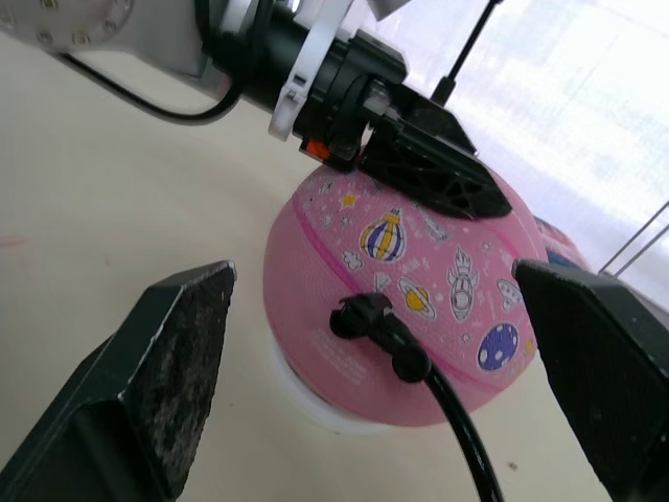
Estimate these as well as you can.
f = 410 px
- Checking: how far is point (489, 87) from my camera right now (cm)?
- 77.7 cm
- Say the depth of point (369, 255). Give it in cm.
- 18.9 cm
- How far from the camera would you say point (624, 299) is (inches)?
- 2.7 in
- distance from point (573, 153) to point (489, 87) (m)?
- 0.198 m
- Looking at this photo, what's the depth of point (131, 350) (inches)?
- 2.4 in
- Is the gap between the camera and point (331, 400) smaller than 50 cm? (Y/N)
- Y
